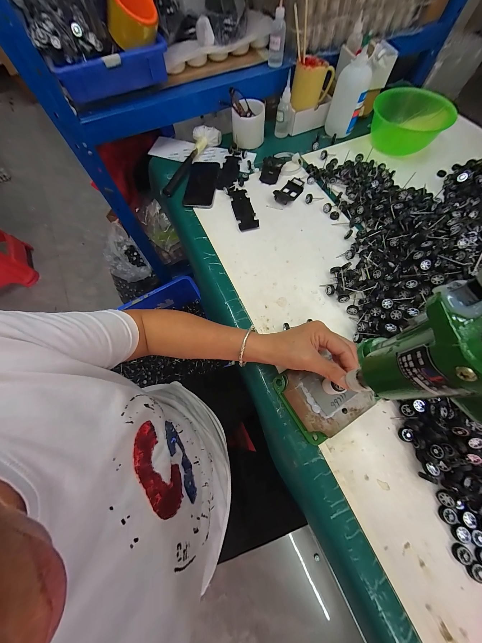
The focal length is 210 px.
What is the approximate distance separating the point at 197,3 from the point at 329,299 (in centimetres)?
99.6

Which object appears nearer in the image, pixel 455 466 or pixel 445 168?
pixel 455 466

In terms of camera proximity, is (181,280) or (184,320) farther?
(181,280)

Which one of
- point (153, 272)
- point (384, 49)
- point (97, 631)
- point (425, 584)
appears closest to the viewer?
point (97, 631)

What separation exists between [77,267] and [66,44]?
1.286 meters

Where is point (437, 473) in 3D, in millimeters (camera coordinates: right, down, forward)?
(276, 214, 296)

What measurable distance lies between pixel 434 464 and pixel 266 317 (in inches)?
12.97

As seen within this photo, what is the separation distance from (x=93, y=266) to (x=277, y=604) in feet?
6.367

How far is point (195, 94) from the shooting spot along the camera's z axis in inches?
20.93

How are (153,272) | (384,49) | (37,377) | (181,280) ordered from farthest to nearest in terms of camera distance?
1. (153,272)
2. (181,280)
3. (384,49)
4. (37,377)

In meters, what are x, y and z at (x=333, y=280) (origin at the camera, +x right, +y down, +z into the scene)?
(0.191, -0.086, 0.435)

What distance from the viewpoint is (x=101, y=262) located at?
4.696 feet

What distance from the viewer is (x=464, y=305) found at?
109 mm

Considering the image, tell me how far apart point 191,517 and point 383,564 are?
10.40 inches

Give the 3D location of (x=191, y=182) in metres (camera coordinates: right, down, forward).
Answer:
(-0.133, -0.372, 0.564)

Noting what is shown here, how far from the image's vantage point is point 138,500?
189mm

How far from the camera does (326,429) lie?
309mm

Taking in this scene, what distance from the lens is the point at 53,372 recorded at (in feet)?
0.631

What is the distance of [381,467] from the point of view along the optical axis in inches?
12.47

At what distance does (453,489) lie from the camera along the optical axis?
0.293 metres

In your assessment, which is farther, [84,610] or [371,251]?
[371,251]

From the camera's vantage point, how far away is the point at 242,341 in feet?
0.992

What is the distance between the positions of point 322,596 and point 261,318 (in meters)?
1.084
